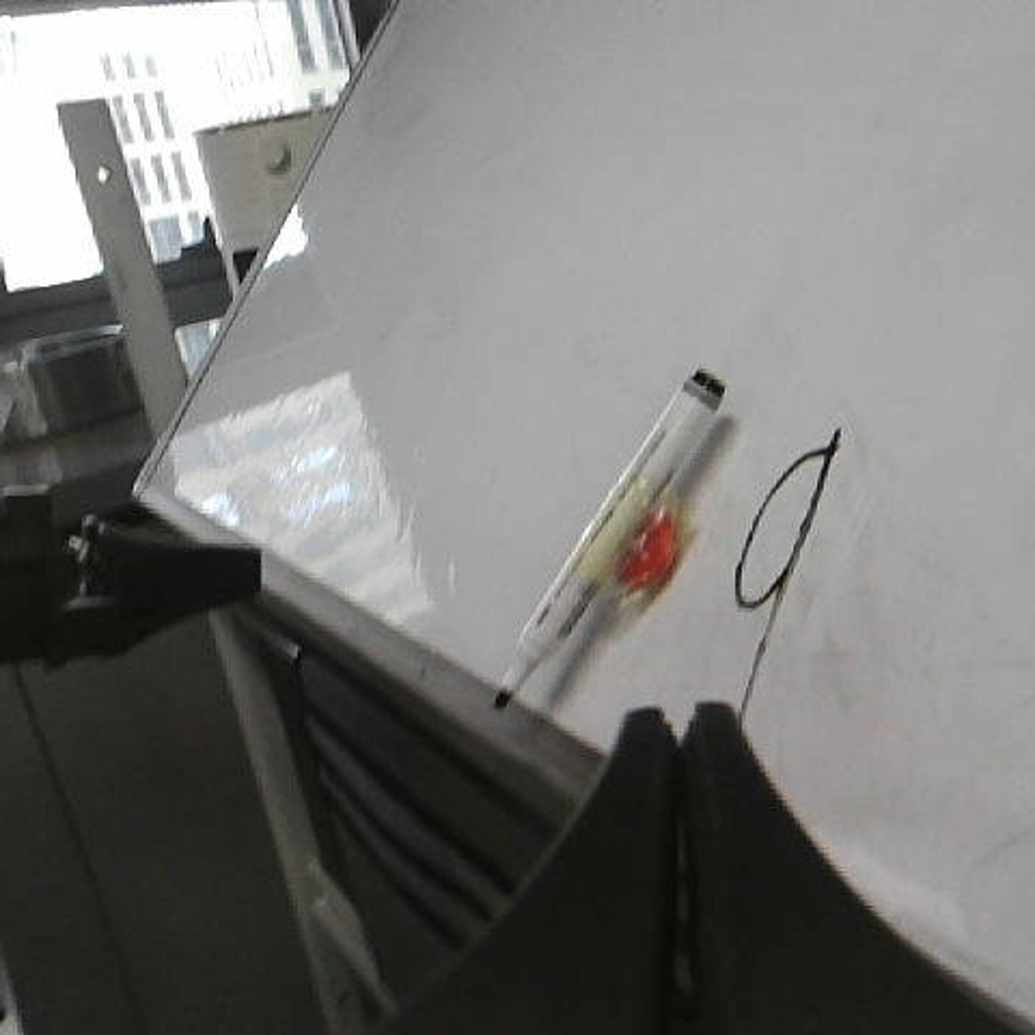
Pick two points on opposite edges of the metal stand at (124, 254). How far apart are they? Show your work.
True size ≈ 25.4 cm
Edge pixels: (80, 102), (171, 410)
Size in pixels = √((171 − 80)² + (410 − 102)²) = 321 px
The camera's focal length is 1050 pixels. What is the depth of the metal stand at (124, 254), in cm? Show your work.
Distance from the camera = focal length × true size ÷ size in pixels = 1050 × 25.4 ÷ 321 = 83.1 cm
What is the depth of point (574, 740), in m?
0.379
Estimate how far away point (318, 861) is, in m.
0.991
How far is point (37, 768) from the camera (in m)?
1.006
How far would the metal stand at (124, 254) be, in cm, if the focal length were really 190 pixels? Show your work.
Distance from the camera = focal length × true size ÷ size in pixels = 190 × 25.4 ÷ 321 = 15.0 cm
